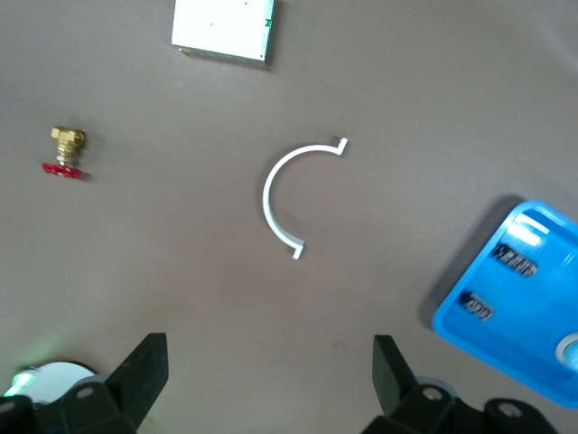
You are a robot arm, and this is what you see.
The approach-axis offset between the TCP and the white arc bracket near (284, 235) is 390mm.
